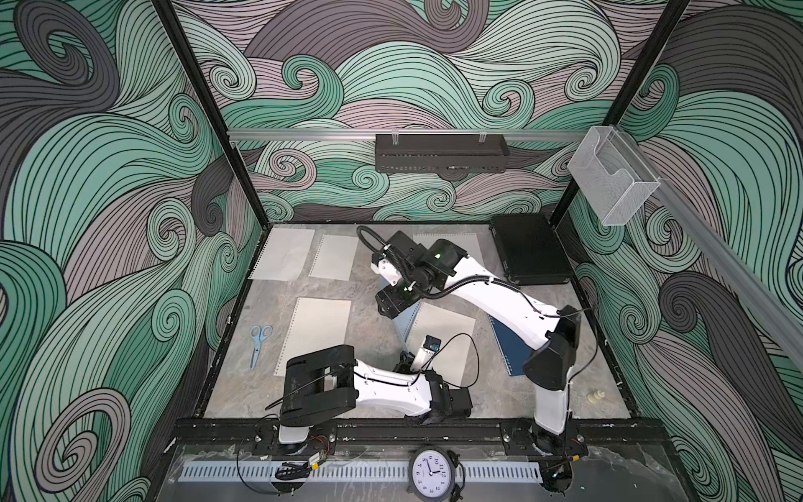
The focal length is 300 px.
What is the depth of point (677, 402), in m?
0.73
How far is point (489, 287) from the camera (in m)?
0.50
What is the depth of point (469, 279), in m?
0.49
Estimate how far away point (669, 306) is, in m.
0.76
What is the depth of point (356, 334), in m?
0.94
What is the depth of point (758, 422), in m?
0.57
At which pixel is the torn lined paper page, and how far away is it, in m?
(284, 254), 1.128 m
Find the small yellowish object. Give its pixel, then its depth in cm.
(593, 398), 78.9 cm
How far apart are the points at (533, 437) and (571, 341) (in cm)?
36.1
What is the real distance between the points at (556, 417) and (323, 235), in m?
0.92
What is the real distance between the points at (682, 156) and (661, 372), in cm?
53.9
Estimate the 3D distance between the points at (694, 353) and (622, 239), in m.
0.34
